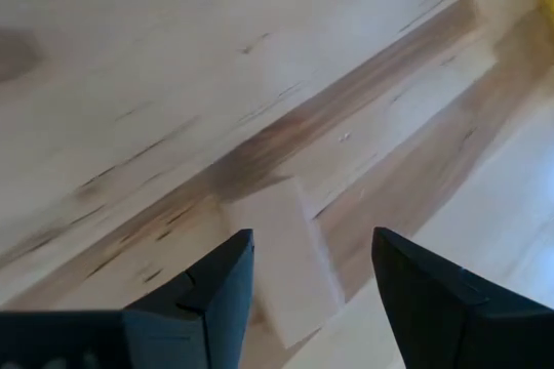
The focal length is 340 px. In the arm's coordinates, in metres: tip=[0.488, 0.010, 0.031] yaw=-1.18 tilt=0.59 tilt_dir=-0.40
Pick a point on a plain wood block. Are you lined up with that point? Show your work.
Plain wood block: at (284, 255)
Going straight down, the gripper lands at: (274, 232)
Error right in the image: about 0.005 m
Error up in the image: about -0.010 m
Image right, in the arm's axes = (cos(yaw), sin(yaw)) = (cos(-1.18), sin(-1.18)) = (0.381, -0.925)
Image up, in the arm's axes = (-sin(yaw), cos(yaw)) = (0.925, 0.381)
Move = error right * image right + error up * image up = 0.005 * (0.381, -0.925) + (-0.010) * (0.925, 0.381) = (-0.007, -0.008) m
Goal = tip + move = (0.488, 0.010) + (-0.007, -0.008) = (0.481, 0.002) m
Distance to move = sqrt((-0.007)^2 + (-0.008)^2) = 0.011 m
Lined up (within 0.02 m)? 0.011 < 0.02, so yes
